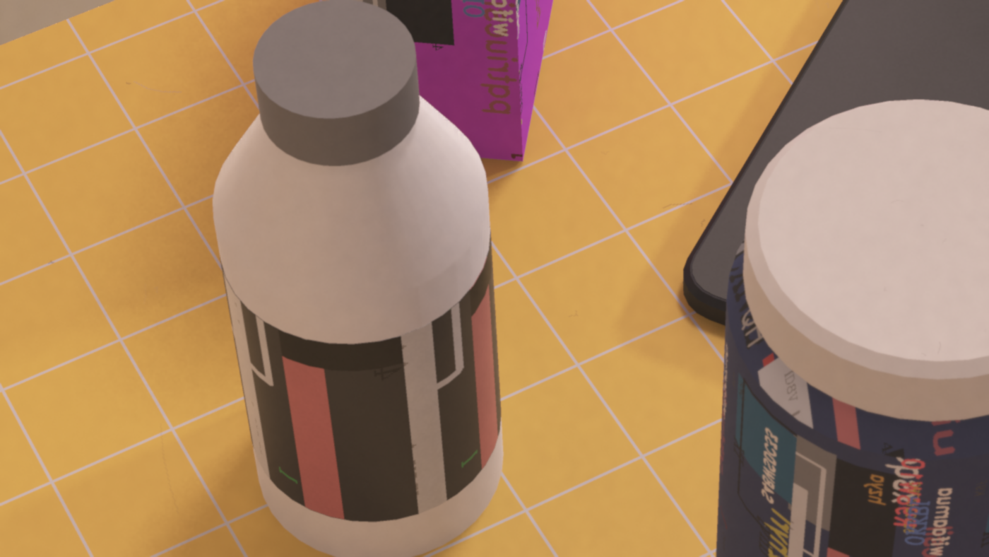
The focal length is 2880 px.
* **depth at pixel (499, 285):** 66 centimetres
* **range to pixel (403, 491):** 59 centimetres
* **the bottle near (360, 291) depth from viewpoint:** 54 centimetres
